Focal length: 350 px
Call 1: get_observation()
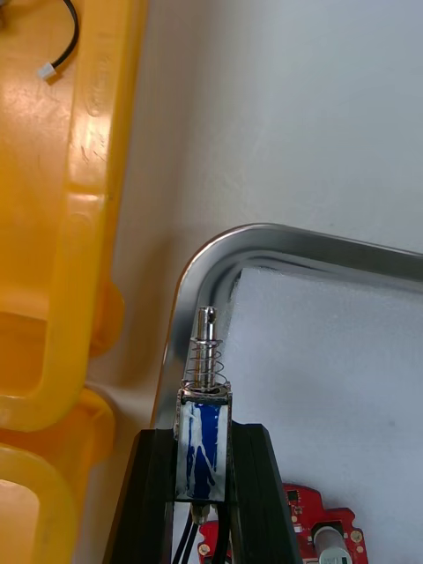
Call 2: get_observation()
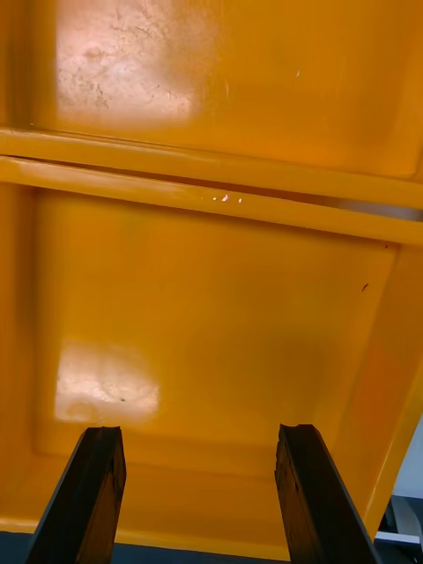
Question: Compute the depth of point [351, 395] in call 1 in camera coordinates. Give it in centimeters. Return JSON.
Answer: {"estimate_cm": 18.4}

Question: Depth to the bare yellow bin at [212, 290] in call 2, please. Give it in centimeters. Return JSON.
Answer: {"estimate_cm": 29.9}

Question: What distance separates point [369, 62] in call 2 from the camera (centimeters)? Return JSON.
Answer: {"estimate_cm": 24.9}

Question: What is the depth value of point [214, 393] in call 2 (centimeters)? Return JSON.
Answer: {"estimate_cm": 32.8}

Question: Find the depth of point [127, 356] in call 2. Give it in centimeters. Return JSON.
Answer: {"estimate_cm": 31.7}

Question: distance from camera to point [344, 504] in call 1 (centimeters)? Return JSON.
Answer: {"estimate_cm": 19.2}

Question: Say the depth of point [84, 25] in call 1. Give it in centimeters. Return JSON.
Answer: {"estimate_cm": 10.9}

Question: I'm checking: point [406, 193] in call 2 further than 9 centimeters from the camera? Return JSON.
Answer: {"estimate": true}

